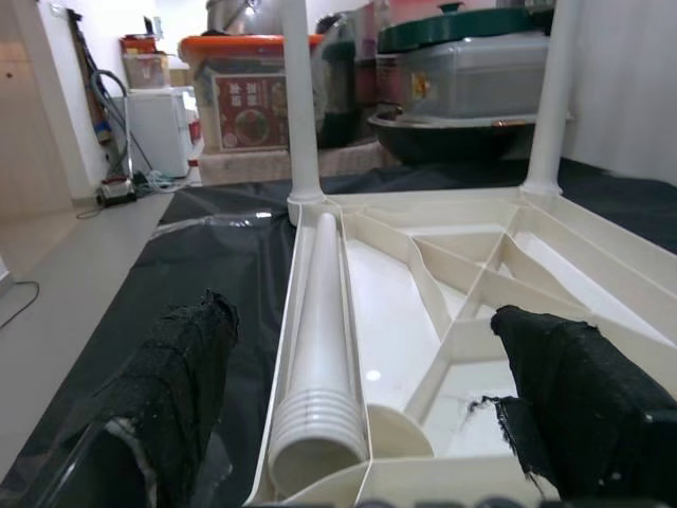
**Question:** camera to point (193, 212) distance pls
(Unit: centimetres) Round it.
**Answer:** Around 68 cm

**Question:** Please compare point (407, 360) and point (220, 161) and say which is nearer to the camera.
**Answer:** Point (407, 360)

**Question:** Checking: how far is point (434, 20) from point (407, 360), in centimetres? Round it.
**Answer:** Around 77 cm

**Question:** What distance separates point (434, 20) from the camera, in centimetres? Round it.
**Answer:** Around 84 cm

**Question:** How far is point (358, 28) away from point (251, 275), in centimetres? Round it.
**Answer:** Around 94 cm

